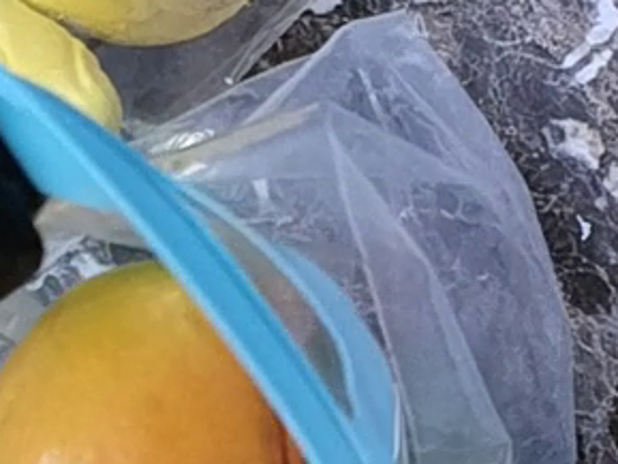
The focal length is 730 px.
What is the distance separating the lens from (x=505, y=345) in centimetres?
16.8

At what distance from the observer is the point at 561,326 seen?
170mm

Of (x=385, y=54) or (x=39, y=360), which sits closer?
(x=39, y=360)

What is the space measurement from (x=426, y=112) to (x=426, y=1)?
0.034m

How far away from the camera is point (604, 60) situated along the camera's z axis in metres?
0.188

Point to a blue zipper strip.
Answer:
[212,315]

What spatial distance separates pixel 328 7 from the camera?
0.635ft

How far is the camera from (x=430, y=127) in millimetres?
183

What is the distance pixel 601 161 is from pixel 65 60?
0.434ft

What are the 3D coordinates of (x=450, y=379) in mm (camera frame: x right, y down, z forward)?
(33, 33, 165)

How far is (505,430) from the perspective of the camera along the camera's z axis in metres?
0.162

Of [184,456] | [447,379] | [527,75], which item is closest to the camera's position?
[184,456]

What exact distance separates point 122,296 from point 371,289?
11.0cm

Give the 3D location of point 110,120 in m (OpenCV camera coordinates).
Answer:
(-0.041, -0.024, 0.148)

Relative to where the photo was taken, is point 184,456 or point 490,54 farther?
point 490,54

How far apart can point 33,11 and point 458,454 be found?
0.458ft

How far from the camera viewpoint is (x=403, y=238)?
0.573 feet

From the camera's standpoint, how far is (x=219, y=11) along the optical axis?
0.168m
